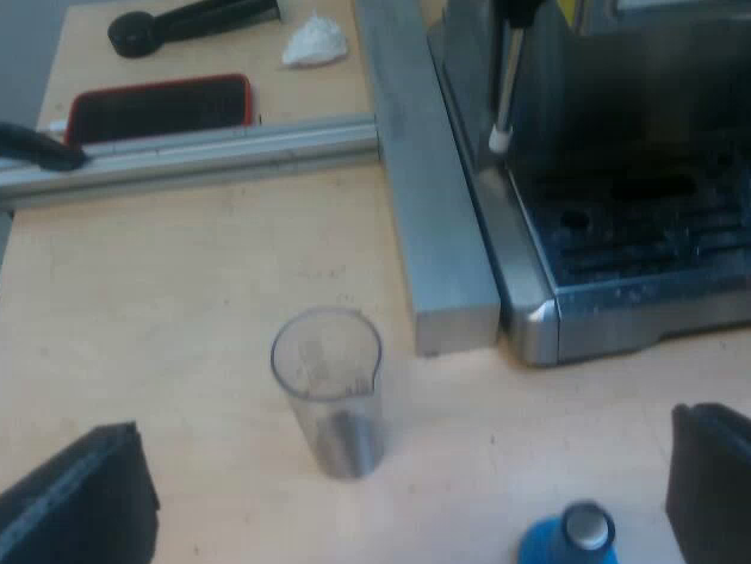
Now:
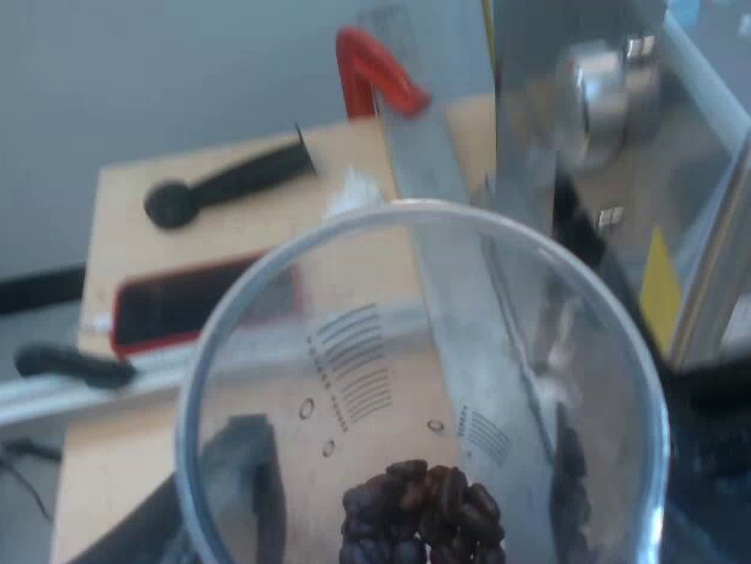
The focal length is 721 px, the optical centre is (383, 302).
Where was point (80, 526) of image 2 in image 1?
[23, 292]
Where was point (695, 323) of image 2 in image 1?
out of view
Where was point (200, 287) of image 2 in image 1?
[157, 101]
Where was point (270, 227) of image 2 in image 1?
[231, 59]
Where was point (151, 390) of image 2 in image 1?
[102, 178]
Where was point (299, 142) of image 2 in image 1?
out of view
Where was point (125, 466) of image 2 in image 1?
[71, 246]
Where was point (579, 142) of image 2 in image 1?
out of view
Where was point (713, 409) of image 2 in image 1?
[626, 201]
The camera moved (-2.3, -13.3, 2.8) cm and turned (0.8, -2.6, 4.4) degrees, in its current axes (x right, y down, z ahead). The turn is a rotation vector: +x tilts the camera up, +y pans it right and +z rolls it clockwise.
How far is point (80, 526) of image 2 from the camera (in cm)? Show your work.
Match in image 1: (23, 292)
Lens distortion: small
Without the rotation = (23, 292) rotated by (-0.8, 2.6, -4.4) degrees = (64, 328)
Shift in y = 328 − 526 = -198 px
Pixels from centre = 328 − 302 = 26 px
Depth = (focal length × move down − pixels from centre × move ahead) ÷ shift = (721 × (-13.3) − 26 × 2.8) ÷ (-198) = (-9589.3 − 72.8) ÷ (-198) = -9662.1 ÷ (-198) = 48.8 cm
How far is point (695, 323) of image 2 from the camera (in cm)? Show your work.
Match in image 1: out of view, so can't triangulate
Depth by eye ≈ 23.7 cm
